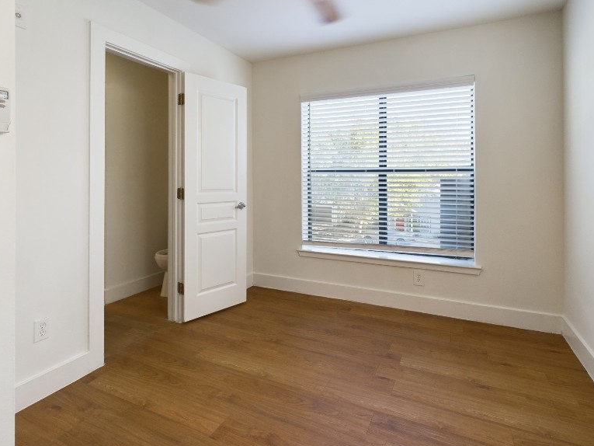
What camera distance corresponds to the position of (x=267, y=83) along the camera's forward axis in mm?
3566

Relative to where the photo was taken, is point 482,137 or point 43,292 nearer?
point 43,292

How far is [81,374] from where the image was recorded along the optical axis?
2191mm

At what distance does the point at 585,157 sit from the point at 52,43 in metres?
3.35

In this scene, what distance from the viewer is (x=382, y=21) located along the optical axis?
2539mm

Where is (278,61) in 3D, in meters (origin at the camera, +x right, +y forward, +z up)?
(-0.20, 3.47, 1.82)

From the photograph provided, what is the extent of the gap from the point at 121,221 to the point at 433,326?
10.7 feet

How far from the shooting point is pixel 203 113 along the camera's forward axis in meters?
2.83

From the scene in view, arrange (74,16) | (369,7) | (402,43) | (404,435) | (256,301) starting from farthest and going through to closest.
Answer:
(256,301) > (402,43) > (369,7) > (74,16) > (404,435)

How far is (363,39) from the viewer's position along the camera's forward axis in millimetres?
2895

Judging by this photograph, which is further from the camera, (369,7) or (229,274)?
(229,274)

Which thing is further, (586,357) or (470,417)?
(586,357)

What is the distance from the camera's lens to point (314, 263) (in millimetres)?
3533

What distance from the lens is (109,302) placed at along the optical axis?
11.2 ft

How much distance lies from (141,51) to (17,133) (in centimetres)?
106

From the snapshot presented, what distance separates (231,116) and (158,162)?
1387mm

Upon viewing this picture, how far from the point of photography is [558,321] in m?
2.54

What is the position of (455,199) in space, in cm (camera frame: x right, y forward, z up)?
(143, 283, 23)

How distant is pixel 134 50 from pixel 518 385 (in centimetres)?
337

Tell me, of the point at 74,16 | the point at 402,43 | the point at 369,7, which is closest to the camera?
the point at 74,16

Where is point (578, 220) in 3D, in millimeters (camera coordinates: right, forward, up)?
(1945, 2147, 27)

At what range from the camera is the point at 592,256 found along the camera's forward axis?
196cm

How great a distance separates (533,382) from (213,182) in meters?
2.74
